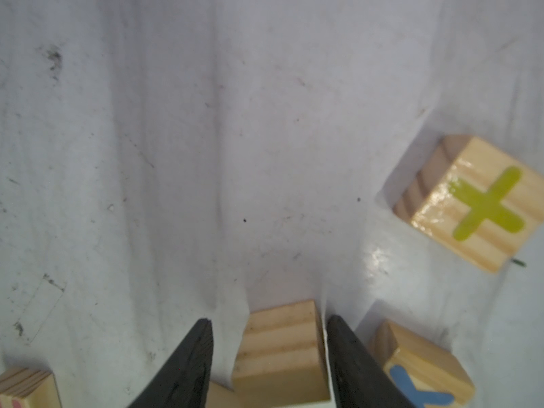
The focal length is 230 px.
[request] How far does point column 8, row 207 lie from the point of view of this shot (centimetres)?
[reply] 10.9 centimetres
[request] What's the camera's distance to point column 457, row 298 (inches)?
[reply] 3.5 inches
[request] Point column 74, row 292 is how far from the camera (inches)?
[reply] 4.6 inches
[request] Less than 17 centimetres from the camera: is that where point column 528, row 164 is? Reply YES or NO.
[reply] YES
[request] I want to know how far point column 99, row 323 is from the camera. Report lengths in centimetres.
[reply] 11.8 centimetres
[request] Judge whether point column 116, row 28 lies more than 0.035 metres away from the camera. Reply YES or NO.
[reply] YES
